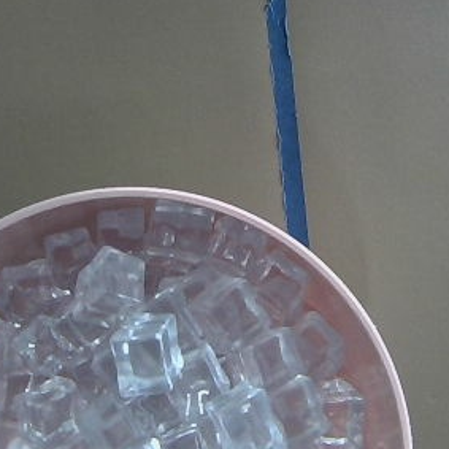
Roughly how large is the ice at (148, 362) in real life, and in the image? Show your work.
Actual size ≈ 3.1 cm
Edges: (139, 312), (154, 393)
Size in the image = √((154 − 139)² + (393 − 312)²) = 82 px
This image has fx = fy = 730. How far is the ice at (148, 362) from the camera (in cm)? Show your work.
Depth = focal length × actual size / size in the image = 730 × 3.1 / 82 = 27.6 cm
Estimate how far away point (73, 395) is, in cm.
31.1
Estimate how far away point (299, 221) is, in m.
0.359
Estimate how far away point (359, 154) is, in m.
0.357
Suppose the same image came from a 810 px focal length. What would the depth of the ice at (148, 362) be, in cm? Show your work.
Depth = focal length × actual size / size in the image = 810 × 3.1 / 82 = 30.6 cm
